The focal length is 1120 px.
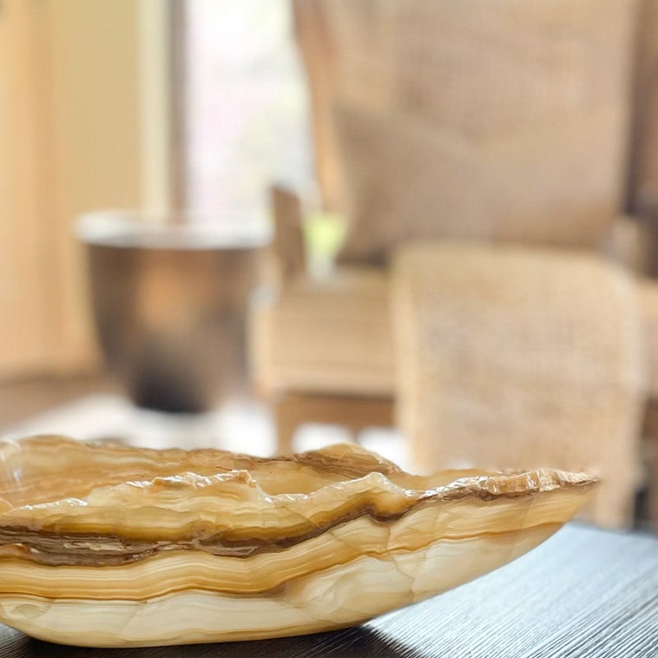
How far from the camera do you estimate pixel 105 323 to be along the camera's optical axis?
2419mm

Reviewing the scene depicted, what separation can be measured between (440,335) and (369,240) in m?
0.35

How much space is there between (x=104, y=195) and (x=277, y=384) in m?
1.71

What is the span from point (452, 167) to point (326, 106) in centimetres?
26

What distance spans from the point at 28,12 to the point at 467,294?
224cm

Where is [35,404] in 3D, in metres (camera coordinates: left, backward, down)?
(0.81, -3.04, 0.21)

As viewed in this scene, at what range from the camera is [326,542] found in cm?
58

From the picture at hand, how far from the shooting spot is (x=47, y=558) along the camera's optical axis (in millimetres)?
547

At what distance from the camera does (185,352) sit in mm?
2393

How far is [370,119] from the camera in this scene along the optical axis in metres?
1.99

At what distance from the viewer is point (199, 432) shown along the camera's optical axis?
111 inches

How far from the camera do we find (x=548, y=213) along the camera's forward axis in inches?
77.3

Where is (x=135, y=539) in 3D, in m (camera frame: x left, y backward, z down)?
(0.10, -0.56, 0.11)

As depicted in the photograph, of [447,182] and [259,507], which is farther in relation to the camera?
[447,182]

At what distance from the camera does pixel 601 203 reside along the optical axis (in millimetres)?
1982

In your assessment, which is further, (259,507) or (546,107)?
(546,107)

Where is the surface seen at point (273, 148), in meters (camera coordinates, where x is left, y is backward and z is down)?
(0.17, -3.43, -0.55)

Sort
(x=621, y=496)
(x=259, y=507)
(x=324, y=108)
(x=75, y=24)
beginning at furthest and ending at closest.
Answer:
(x=75, y=24) → (x=324, y=108) → (x=621, y=496) → (x=259, y=507)

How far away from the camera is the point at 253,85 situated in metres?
3.41

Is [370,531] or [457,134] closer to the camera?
[370,531]

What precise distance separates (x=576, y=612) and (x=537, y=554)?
0.10 metres

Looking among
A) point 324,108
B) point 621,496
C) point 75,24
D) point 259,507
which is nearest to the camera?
point 259,507

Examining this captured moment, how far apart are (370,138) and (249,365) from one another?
74 centimetres
